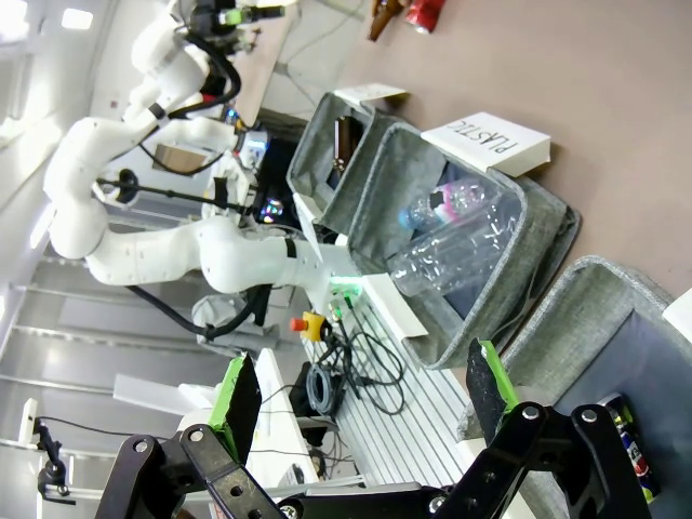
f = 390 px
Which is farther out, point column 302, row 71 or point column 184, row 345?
point column 184, row 345
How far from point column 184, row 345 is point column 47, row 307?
approx. 143 cm
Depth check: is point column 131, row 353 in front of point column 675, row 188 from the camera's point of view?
no
